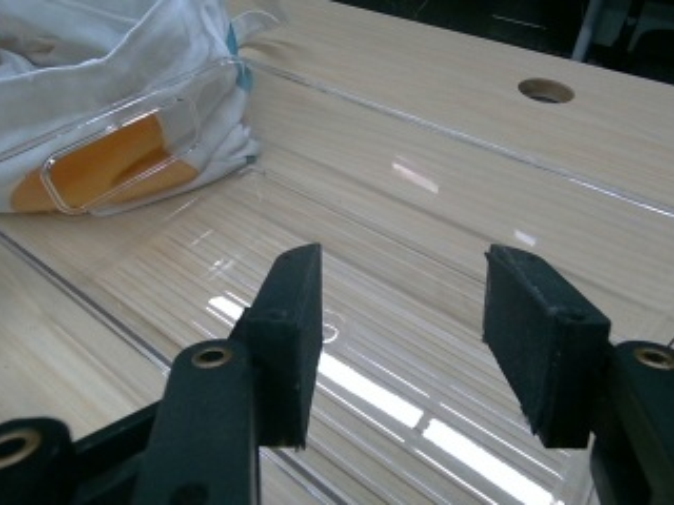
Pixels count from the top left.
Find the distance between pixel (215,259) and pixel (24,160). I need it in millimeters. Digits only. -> 104
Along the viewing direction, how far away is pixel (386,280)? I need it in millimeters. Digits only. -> 245
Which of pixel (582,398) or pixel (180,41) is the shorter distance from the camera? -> pixel (582,398)
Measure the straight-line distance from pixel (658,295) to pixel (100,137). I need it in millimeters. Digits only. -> 303
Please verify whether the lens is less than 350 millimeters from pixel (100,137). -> yes
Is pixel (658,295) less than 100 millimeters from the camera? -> no
